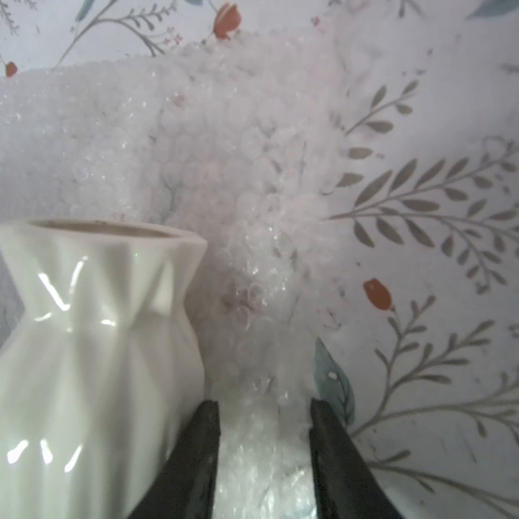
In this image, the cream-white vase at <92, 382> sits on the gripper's left.
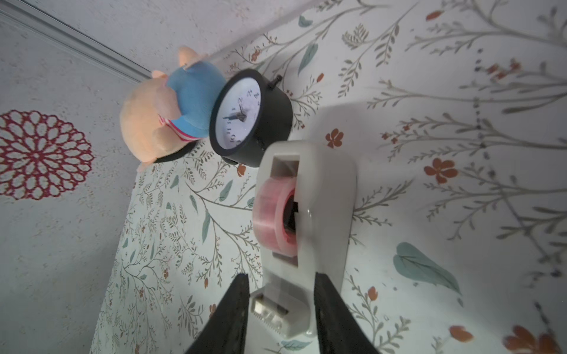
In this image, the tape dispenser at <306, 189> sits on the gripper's right.
